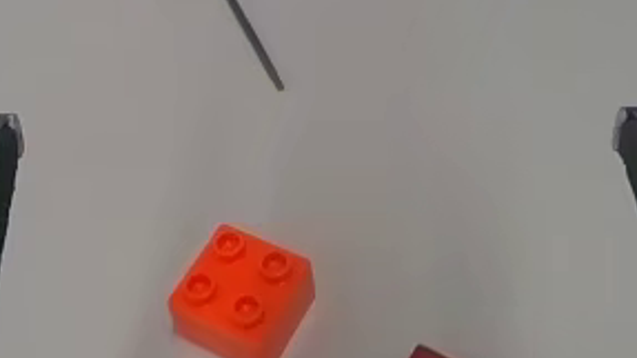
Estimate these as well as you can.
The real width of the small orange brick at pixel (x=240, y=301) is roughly 3.3 centimetres.
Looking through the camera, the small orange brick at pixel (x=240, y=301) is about 24.4 centimetres away.
